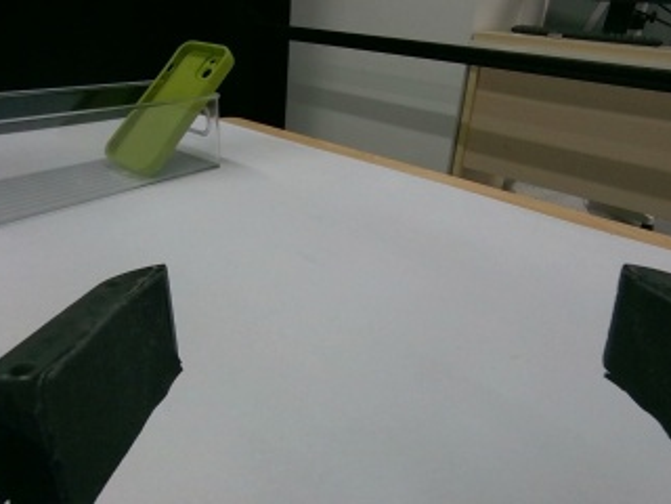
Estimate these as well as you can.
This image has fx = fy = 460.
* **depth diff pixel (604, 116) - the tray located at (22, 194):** 0.902m
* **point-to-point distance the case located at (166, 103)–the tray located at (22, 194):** 0.137m
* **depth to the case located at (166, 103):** 0.407m
